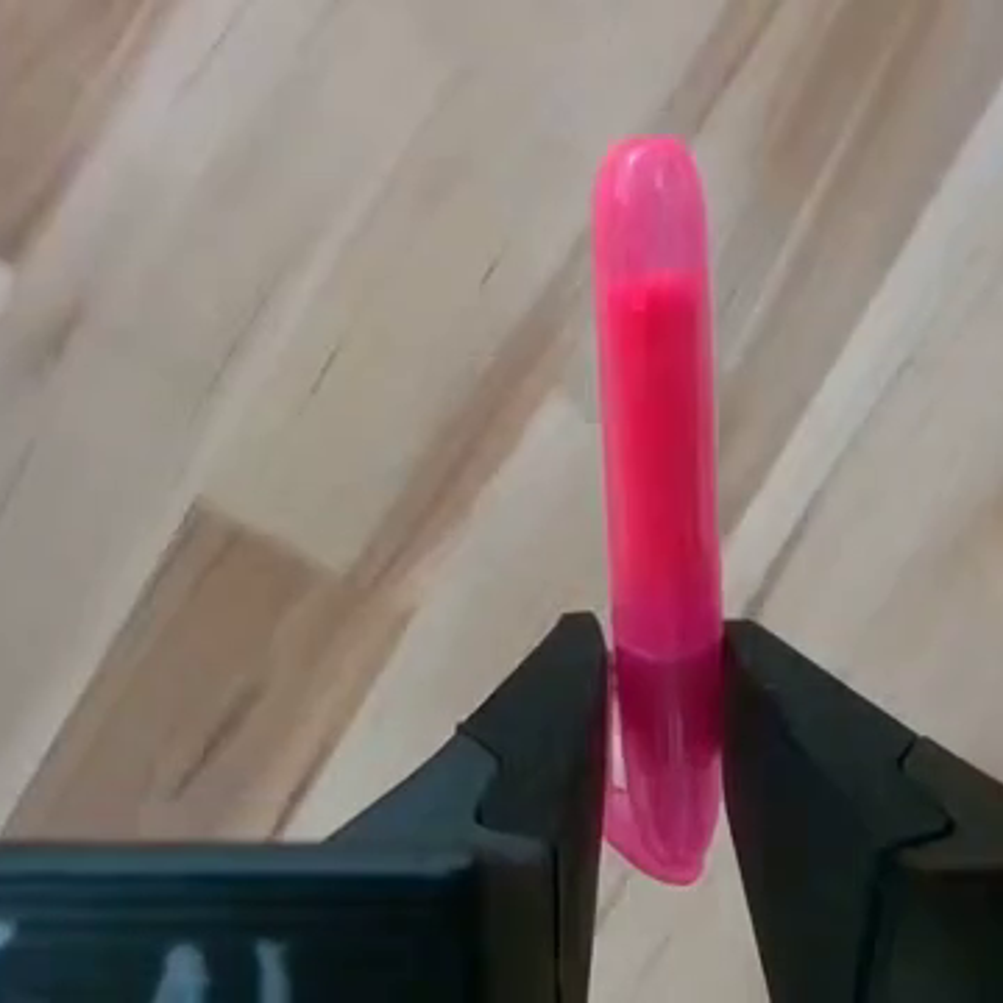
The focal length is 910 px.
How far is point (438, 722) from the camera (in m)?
0.17
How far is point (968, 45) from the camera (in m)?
0.17
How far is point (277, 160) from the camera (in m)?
0.16
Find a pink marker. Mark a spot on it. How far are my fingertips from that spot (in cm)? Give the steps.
Where the fingertips would meet: pixel (674, 666), depth ≈ 11.0 cm
Pink marker: pixel (650, 232), depth ≈ 7.8 cm
Forward = object depth - fingertip depth = 7.8 - 11.0 = -3.2 cm
Right of the fingertips ≈ -0.5 cm
Down from the fingertips ≈ -4.3 cm
Total distance = √(forward² + right² + down²) = √((-3.2)² + (-0.5)² + (-4.3)²) = 5.4 cm
